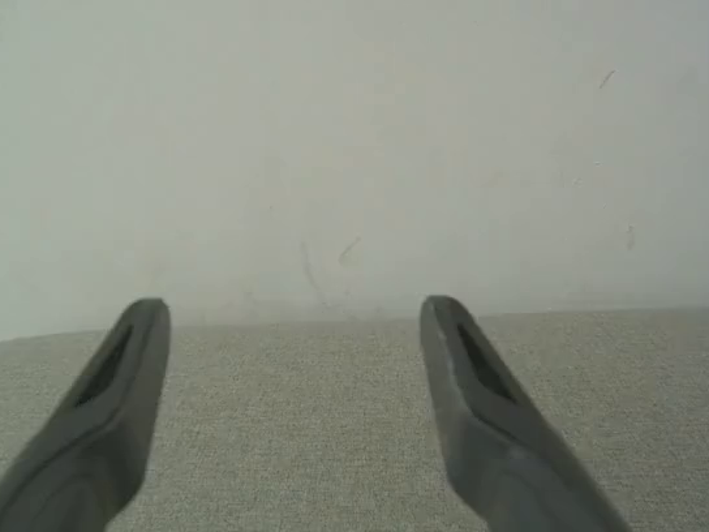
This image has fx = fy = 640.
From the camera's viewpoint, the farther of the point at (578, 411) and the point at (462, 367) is the point at (578, 411).
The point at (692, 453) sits 290 mm from the camera.
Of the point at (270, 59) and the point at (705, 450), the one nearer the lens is the point at (705, 450).
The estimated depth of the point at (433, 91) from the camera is 485 mm.
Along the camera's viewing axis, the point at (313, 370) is 390 mm out.
